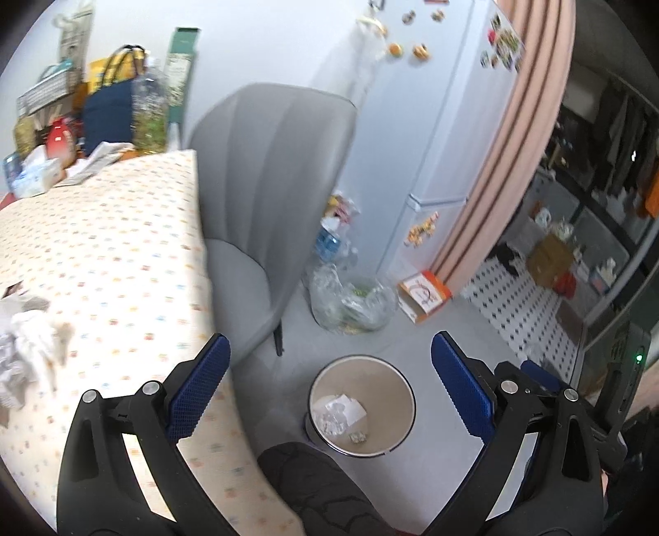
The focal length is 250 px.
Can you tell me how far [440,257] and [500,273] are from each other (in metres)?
0.935

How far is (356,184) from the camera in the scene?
1.109 metres

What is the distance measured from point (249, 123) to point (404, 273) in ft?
3.165

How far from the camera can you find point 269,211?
23.27 inches

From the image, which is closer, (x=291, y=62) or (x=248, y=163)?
(x=248, y=163)

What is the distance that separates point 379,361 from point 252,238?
1.496ft

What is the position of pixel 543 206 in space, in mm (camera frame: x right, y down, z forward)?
(2224, -599, 1884)

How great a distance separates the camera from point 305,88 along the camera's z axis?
52.5cm

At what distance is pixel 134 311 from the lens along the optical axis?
0.181 metres

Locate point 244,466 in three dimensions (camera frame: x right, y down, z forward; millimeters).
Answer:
(-60, 143, 128)

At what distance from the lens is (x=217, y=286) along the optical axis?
0.585 metres

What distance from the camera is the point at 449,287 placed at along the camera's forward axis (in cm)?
132.1

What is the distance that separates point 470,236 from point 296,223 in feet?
3.320

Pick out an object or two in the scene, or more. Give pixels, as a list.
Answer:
- spotted tablecloth (103, 255)

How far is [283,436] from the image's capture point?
0.709 metres

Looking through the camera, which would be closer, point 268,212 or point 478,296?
point 268,212

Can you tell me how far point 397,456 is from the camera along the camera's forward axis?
0.712m

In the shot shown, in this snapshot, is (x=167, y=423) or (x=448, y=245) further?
(x=448, y=245)
